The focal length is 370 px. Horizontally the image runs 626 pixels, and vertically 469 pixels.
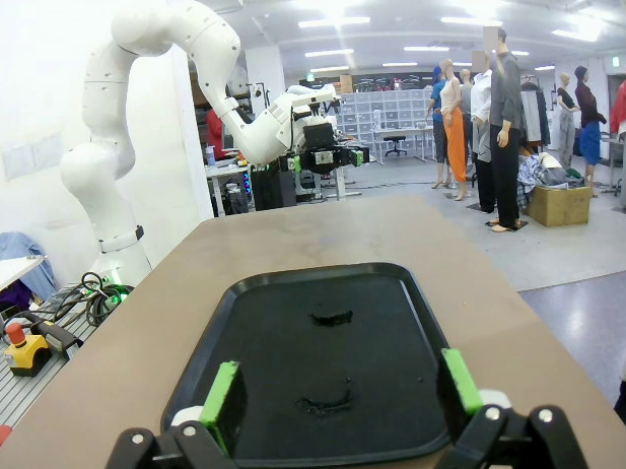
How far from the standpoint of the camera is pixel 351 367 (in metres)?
0.322

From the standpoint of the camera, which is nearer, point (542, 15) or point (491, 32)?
point (491, 32)

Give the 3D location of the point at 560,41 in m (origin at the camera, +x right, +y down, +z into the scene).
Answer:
(3.920, -3.101, 4.337)

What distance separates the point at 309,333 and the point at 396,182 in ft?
15.015

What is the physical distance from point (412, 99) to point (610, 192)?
10.428ft

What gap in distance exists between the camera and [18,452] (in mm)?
228

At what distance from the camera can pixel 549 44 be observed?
457.6 cm

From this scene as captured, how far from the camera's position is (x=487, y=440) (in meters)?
0.075

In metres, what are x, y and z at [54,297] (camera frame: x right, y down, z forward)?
(-0.739, 0.174, 0.866)

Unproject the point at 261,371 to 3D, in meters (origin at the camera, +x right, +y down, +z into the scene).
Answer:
(-0.050, 0.131, 0.337)

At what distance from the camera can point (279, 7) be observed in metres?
3.803

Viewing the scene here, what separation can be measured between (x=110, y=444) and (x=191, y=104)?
1935 millimetres

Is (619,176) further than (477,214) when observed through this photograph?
Yes

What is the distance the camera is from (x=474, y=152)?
3469 millimetres

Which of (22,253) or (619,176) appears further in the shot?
(619,176)

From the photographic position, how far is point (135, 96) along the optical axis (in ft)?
5.528

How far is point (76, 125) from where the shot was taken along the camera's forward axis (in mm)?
1743

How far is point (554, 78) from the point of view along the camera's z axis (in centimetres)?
510.4

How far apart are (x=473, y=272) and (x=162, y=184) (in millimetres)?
1752

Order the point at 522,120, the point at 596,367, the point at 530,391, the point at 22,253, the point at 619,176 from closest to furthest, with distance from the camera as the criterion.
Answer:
the point at 530,391 < the point at 596,367 < the point at 22,253 < the point at 522,120 < the point at 619,176

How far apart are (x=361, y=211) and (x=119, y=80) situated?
630 millimetres

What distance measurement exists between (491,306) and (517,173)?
3.131 metres

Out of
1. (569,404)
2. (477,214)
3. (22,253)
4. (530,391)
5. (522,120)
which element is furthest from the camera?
(477,214)
